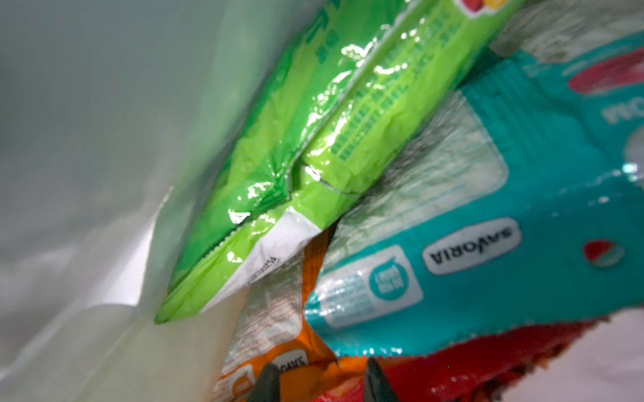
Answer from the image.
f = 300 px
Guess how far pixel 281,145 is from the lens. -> Roughly 10.1 centimetres.
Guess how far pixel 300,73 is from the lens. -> Roughly 9.3 centimetres.
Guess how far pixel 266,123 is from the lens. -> Roughly 10.3 centimetres.
